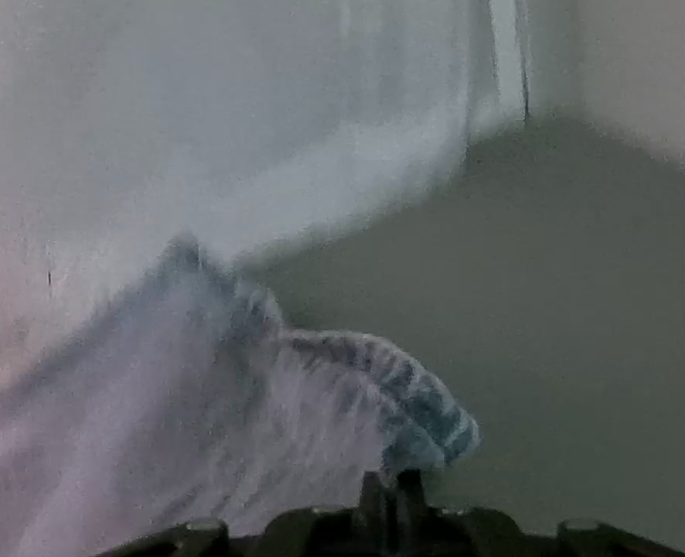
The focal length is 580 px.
The spot at (x=556, y=123) closer than the spot at (x=119, y=35)? Reply YES or NO.
=> NO
Estimate how far from the lens the spot at (x=502, y=131) is.
=> 43.5 cm
Looking at this photo, what's the depth of the spot at (x=516, y=288)?
=> 29.3 cm
Would the spot at (x=33, y=346) be more than 70 cm from the camera in this shot? Reply YES or NO.
=> NO
What's the distance from my viewpoint to the spot at (x=359, y=36)?
=> 31.0 cm
the depth at the spot at (x=458, y=490)?
=> 19.9 cm
Find the distance between the spot at (x=33, y=346) and the spot at (x=516, y=288).
=> 28.2 cm
